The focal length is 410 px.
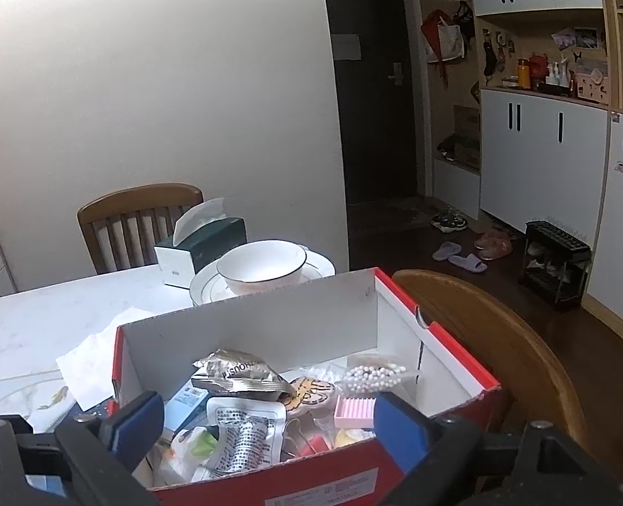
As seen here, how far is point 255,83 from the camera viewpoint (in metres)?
1.26

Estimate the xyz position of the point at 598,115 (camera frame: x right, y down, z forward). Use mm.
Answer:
(1280, -646, 1444)

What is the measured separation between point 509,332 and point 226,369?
1.072ft

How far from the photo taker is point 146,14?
108.0 cm

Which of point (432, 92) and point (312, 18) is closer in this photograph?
point (312, 18)

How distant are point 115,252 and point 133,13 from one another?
81.9 cm

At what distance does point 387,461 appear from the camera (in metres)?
0.24

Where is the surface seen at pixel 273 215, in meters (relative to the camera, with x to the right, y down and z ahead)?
(-0.130, -0.132, 1.447)

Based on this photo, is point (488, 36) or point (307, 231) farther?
point (488, 36)

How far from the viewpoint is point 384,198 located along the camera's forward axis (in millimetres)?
3210

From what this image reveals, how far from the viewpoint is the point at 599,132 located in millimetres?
1457

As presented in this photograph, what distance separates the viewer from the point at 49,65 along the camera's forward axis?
3.427ft

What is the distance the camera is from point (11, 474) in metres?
0.05

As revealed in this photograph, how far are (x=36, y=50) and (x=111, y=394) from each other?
1210 millimetres

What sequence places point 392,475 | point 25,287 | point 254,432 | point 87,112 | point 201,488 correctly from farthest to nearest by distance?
point 25,287
point 87,112
point 254,432
point 392,475
point 201,488

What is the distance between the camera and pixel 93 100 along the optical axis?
113.6 centimetres

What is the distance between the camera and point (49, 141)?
1134 millimetres

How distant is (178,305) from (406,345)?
36.7cm

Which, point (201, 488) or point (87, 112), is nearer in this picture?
point (201, 488)

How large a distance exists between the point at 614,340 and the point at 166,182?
200.5 cm

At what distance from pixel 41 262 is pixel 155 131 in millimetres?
630

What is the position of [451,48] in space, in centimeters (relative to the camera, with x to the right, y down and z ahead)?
(101.4, -146.8, 258.2)

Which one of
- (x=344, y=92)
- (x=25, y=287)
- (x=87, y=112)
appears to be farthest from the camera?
(x=344, y=92)
